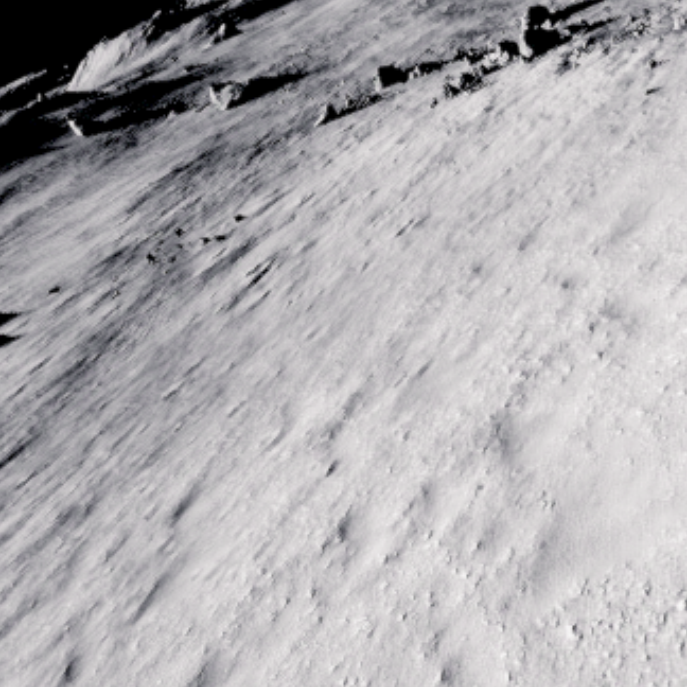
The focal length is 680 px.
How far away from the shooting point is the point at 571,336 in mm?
8209

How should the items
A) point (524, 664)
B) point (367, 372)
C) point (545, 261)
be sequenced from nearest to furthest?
point (524, 664)
point (545, 261)
point (367, 372)

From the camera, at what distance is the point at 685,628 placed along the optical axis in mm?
4362

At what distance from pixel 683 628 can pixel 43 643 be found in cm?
888

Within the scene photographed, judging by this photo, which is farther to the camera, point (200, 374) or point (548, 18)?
point (548, 18)

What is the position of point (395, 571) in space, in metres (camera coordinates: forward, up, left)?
(6.83, -2.33, -0.55)

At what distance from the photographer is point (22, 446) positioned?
17.7 metres

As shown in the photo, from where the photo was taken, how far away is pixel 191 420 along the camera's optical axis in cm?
1377

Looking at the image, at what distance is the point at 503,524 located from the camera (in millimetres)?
6340

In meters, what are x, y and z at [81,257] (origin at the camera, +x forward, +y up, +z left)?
(39.67, 4.58, 13.86)

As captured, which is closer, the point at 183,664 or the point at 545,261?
the point at 183,664

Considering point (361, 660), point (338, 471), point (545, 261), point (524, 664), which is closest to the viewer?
point (524, 664)

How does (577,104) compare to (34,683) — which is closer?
(34,683)

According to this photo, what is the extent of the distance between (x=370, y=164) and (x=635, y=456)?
2112 centimetres

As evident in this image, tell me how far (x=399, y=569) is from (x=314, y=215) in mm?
17457

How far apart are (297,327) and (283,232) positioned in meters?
9.07

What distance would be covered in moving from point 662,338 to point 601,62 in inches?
639

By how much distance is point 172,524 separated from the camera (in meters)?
10.8

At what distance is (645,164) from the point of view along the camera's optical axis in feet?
36.1

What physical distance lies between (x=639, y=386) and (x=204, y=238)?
75.8 feet

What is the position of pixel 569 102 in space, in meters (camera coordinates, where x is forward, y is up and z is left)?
(17.81, 6.47, -6.12)

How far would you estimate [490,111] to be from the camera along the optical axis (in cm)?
2270

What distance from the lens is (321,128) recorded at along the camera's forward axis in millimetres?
43080
